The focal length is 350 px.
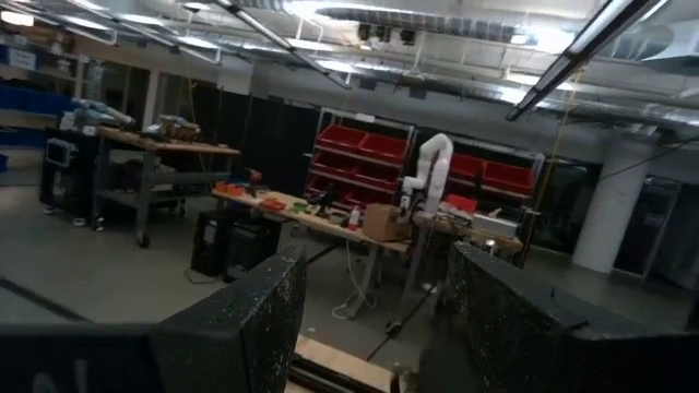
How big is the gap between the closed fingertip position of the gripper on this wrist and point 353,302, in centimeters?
329.1

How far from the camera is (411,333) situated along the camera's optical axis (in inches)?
117.05

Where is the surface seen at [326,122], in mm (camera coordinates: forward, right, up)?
(4824, -352, 1050)

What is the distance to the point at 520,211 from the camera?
3722 mm

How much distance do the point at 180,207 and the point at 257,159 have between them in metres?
1.162

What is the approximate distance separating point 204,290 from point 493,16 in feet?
11.296

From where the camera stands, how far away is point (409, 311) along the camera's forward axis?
303.3 centimetres

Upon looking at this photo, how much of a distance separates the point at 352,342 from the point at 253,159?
285.7 cm

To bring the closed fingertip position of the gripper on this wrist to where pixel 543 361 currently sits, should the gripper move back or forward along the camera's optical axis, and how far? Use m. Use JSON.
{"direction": "back", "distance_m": 0.045}

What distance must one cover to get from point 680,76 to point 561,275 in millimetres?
2677

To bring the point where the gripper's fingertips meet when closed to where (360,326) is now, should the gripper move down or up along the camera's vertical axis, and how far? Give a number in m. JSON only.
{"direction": "down", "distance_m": 1.018}

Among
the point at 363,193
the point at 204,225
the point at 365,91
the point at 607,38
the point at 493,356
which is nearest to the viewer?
the point at 493,356

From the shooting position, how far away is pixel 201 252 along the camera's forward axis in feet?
10.379

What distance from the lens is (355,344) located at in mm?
2612

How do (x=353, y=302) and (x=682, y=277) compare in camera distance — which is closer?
(x=353, y=302)

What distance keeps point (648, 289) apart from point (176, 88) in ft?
24.512

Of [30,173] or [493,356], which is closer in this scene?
[493,356]

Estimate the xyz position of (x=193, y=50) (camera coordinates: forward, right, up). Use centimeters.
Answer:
(522.5, -235.3, 222.2)

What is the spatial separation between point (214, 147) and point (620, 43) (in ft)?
13.418

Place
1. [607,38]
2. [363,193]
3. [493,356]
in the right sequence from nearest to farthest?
1. [493,356]
2. [607,38]
3. [363,193]

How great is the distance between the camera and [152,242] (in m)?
3.539

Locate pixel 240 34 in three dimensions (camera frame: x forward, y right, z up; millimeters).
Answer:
(4959, -1567, 2337)

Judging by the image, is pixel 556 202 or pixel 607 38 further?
pixel 556 202

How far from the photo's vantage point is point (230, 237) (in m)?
3.034

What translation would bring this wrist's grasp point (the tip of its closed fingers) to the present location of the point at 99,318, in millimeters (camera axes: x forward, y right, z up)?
(2142, -1633, -744)

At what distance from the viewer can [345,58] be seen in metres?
4.770

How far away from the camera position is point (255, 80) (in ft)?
17.100
